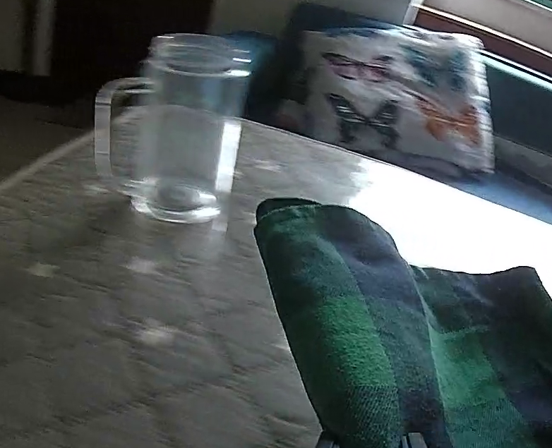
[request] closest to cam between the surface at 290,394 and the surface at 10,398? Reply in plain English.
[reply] The surface at 10,398 is nearer.
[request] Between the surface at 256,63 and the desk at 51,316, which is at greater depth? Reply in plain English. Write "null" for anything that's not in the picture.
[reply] My answer is the surface at 256,63.
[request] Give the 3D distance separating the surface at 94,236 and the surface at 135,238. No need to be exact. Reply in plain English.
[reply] Just about 0.03 m.
